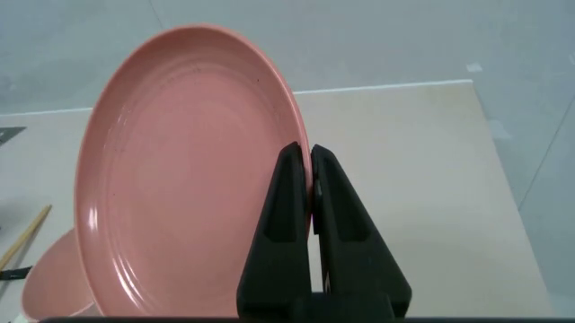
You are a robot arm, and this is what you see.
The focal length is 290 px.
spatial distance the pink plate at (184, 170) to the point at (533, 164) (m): 0.729
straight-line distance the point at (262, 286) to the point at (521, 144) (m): 0.709
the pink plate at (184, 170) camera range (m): 0.162
